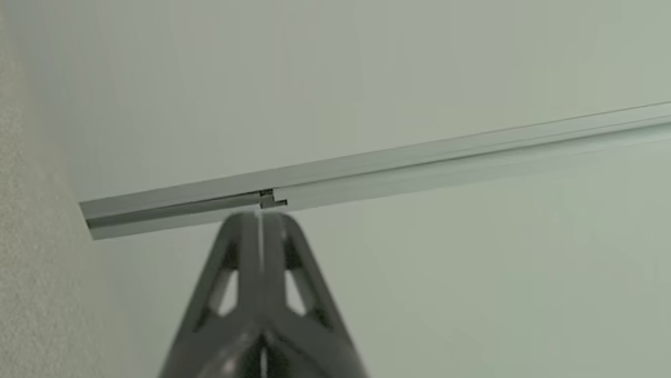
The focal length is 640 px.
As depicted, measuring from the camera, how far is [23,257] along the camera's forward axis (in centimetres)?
29.2

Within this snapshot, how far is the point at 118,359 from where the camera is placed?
40.3cm

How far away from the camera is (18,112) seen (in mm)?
310

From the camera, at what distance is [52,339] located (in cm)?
30.9

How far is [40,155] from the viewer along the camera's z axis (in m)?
0.331

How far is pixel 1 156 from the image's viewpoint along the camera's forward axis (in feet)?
0.923

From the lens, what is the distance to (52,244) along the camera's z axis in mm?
326
